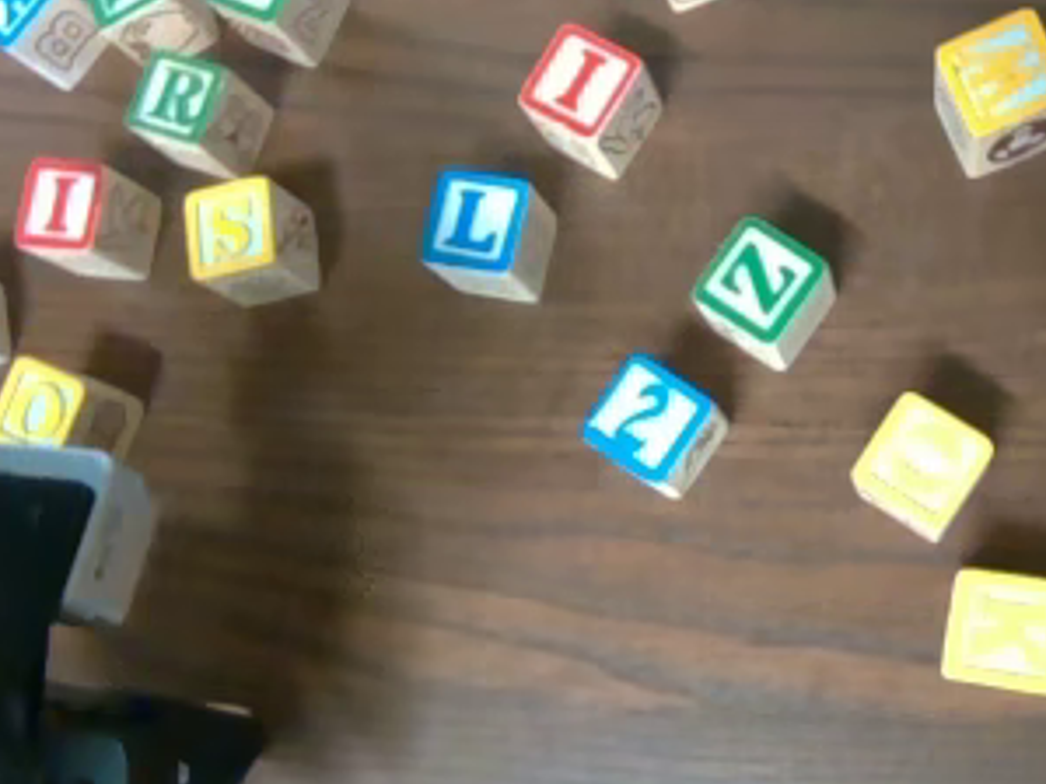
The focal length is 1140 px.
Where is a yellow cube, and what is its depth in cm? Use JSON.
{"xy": [1002, 638], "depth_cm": 30.7}
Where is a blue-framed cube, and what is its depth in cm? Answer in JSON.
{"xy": [652, 421], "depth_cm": 32.9}
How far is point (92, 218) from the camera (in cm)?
37.3
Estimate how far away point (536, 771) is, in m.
0.358
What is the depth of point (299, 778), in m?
0.373
